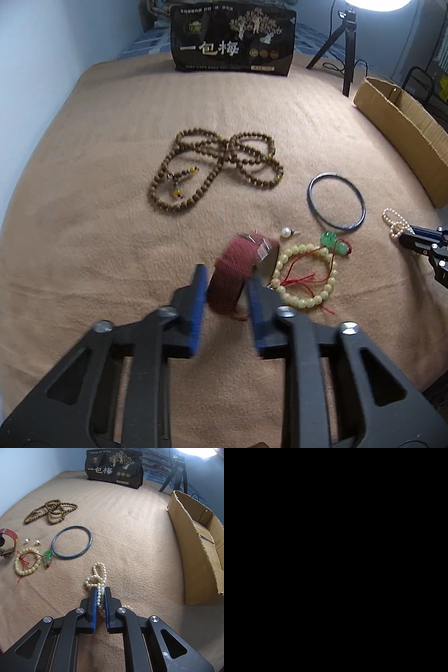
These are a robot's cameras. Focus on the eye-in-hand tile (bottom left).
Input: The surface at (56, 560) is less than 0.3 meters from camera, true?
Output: yes
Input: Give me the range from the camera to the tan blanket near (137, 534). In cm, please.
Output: 17.8 centimeters
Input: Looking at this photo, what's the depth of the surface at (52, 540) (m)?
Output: 0.165 meters
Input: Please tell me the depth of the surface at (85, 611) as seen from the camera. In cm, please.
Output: 7.5 centimeters
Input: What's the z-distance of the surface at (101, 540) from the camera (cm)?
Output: 16.6 centimeters
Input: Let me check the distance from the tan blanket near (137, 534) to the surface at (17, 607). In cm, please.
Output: 23.2 centimeters
